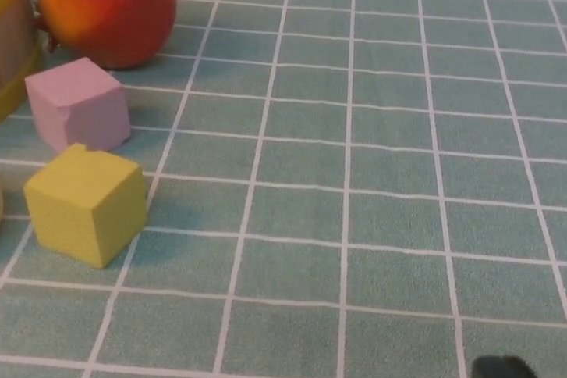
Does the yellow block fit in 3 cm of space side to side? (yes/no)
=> no
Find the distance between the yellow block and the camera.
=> around 29.2 cm
